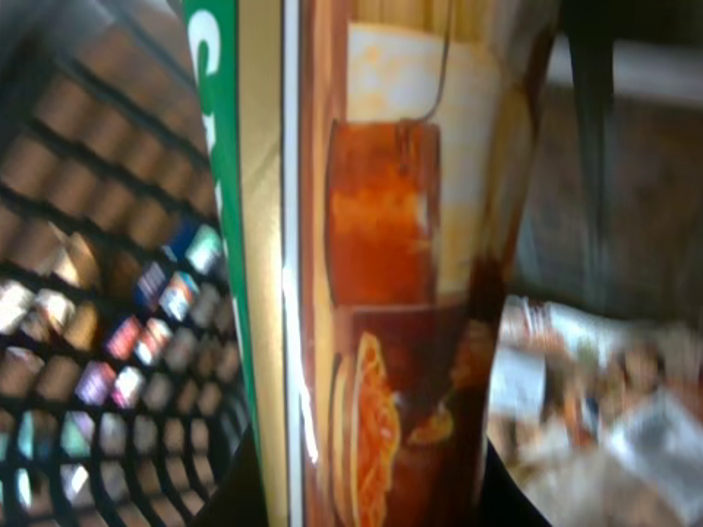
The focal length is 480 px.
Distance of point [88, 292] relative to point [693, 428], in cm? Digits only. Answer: 32.5
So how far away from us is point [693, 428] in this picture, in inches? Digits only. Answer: 9.0
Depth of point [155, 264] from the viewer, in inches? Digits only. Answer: 11.2
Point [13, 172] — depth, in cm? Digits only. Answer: 22.9
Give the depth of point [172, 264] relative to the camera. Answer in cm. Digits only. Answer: 29.1
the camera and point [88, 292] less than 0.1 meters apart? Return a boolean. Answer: false
